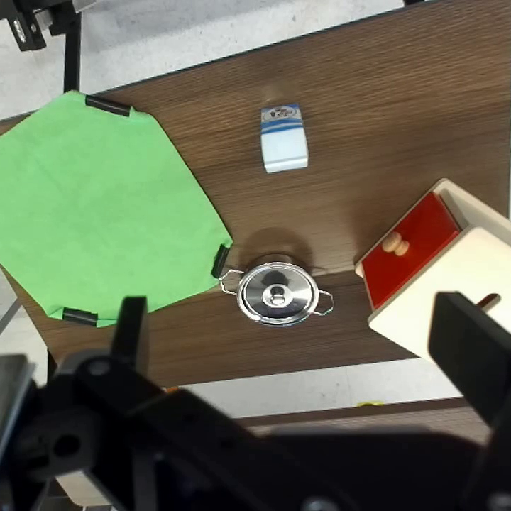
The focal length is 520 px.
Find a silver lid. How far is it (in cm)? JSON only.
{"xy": [279, 293], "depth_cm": 66.6}
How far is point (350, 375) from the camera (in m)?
1.71
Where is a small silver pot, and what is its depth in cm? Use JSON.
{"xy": [228, 282], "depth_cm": 68.5}
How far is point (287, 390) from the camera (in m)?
1.77
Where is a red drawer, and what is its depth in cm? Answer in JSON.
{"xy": [413, 248], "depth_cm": 54.4}
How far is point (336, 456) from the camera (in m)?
0.09
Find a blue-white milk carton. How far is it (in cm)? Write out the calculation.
Pixel: (283, 138)
Edge pixels: (260, 141), (305, 134)
Span in pixels = √((305 - 260)² + (141 - 134)²) = 46 px
True span ≈ 4.2 cm
Distance from the camera = focal length × true span / span in pixels = 520 × 4.2 / 46 = 47.5 cm
